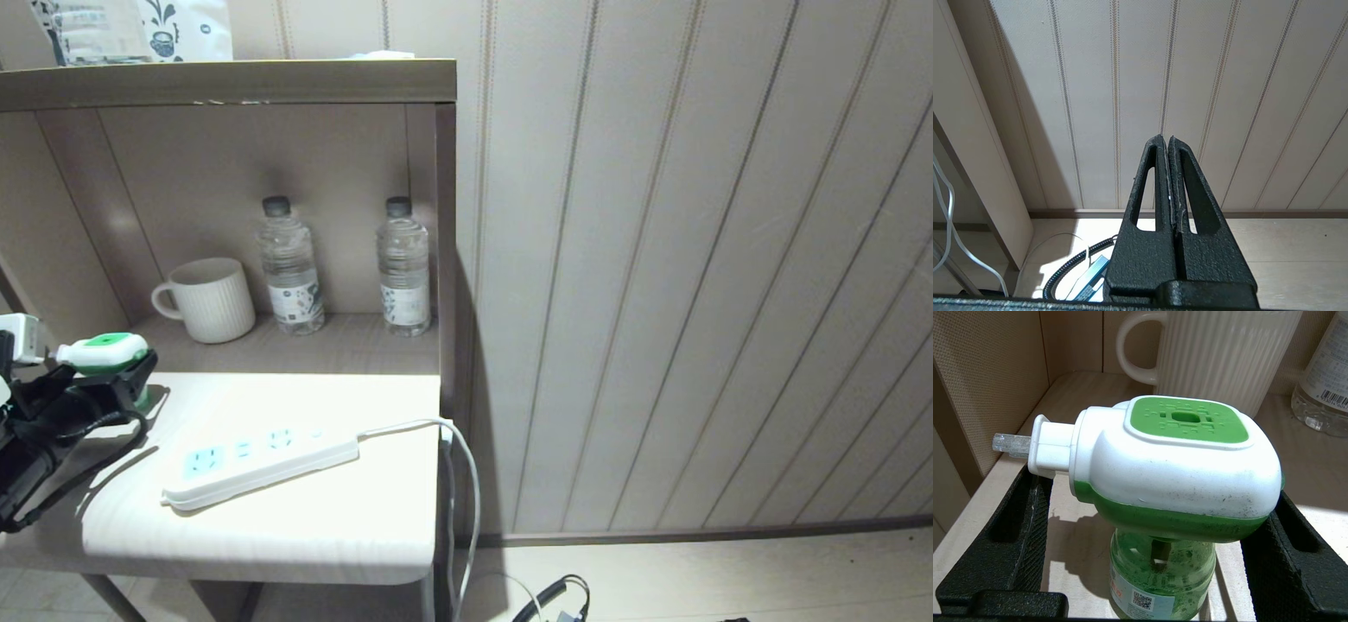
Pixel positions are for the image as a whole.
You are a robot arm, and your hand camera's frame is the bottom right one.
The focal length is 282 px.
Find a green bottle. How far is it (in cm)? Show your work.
Pixel: (1161, 574)
Edge pixels: (1109, 572), (1208, 586)
Apparent size = sqrt((1208 - 1109)**2 + (586 - 572)**2) = 100 px
Real size ~ 3.6 cm
Distance = focal length * real size / apparent size = 282 * 3.6 / 100 = 10.2 cm
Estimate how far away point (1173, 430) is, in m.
0.069
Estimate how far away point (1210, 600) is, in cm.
13.4
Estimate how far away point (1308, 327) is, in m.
0.233
